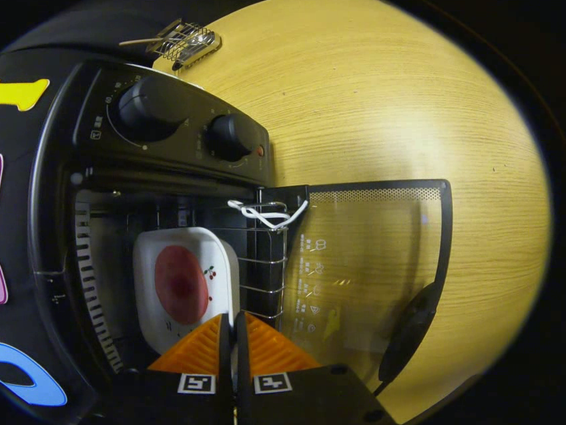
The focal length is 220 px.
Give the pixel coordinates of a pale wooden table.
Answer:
(404, 99)

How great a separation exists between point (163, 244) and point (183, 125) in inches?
5.24

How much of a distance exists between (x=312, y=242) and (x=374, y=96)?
183mm

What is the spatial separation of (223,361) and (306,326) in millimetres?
143

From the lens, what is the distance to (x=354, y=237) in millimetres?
185

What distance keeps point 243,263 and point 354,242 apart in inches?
4.01

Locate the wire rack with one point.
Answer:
(263, 266)

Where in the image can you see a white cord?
(271, 218)

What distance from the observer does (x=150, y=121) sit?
0.274 ft

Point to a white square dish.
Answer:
(187,287)

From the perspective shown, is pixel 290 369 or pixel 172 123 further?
pixel 172 123

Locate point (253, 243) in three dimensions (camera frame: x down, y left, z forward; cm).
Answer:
(3.1, 2.6, 18.9)

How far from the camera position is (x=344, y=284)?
0.186 metres

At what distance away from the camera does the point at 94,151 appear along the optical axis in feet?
0.221

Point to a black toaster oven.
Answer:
(151, 199)

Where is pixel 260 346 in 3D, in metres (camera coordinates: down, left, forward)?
(0.080, 0.008, 0.095)

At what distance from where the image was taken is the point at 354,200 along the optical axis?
0.612 ft

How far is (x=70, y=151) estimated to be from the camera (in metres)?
0.058

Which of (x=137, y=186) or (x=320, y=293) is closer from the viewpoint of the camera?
(x=137, y=186)

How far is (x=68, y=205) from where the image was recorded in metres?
0.066

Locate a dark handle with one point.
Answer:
[410,333]

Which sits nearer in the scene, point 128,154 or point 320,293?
point 128,154

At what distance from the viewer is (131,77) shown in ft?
0.260
